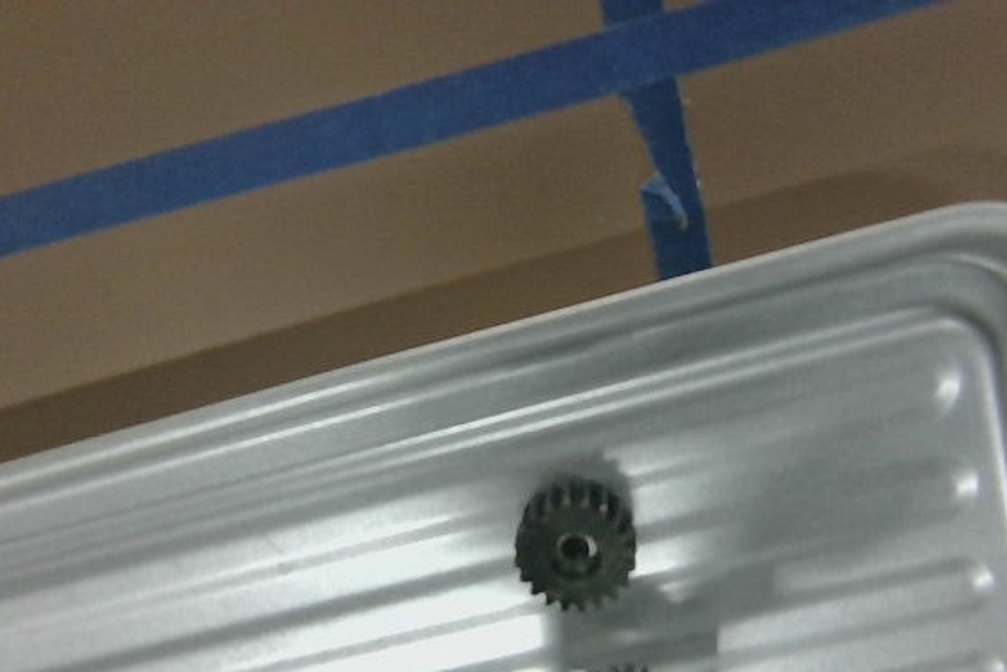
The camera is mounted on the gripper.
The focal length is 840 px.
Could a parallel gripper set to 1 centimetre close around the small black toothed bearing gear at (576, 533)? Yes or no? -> No.
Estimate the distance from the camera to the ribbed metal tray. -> Close to 16.4 centimetres.
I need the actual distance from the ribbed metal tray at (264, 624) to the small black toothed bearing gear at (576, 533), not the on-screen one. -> ~6.7 centimetres
